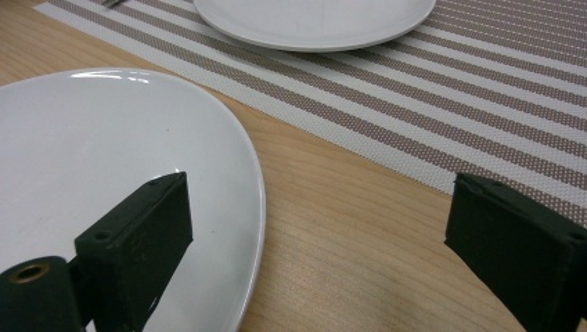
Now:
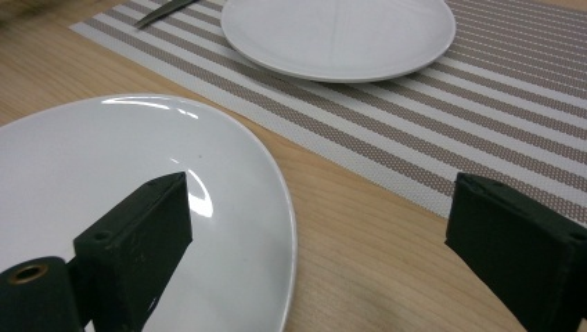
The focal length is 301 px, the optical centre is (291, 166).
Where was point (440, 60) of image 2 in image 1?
[419, 28]
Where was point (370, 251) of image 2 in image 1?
[347, 219]
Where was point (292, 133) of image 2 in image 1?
[268, 106]
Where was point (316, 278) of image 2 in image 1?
[290, 249]
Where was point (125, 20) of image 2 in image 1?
out of view
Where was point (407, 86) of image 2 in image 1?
[387, 55]
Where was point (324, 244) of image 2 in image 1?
[299, 214]
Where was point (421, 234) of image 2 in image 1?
[401, 201]
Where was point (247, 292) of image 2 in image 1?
[214, 264]
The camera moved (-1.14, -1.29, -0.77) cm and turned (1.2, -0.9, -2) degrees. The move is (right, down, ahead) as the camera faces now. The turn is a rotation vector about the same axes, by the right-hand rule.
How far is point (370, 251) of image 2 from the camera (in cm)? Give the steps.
Same point in image 1: (347, 219)
Lens distortion: small
With the camera's turn undone = (347, 219) rotated by (-1.2, 0.9, 2) degrees = (350, 228)
Parallax in y = 228 − 251 = -23 px
Pixels from centre = 228 − 166 = 62 px
Depth = (focal length × move down − pixels from centre × move ahead) / parallax = (301 × (-1.29) − 62 × (-0.77)) / (-23) = (-388.29 − (-47.74)) / (-23) = -340.55 / (-23) = 14.8 cm
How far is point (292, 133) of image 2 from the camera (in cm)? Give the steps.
Same point in image 1: (268, 106)
Lens distortion: small
With the camera's turn undone = (268, 106) rotated by (-1.2, 0.9, 2) degrees = (275, 112)
Parallax in y = 112 − 133 = -21 px
Pixels from centre = 112 − 166 = -54 px
Depth = (focal length × move down − pixels from centre × move ahead) / parallax = (301 × (-1.29) − (-54) × (-0.77)) / (-21) = (-388.29 − 41.58) / (-21) = -429.87 / (-21) = 20.5 cm
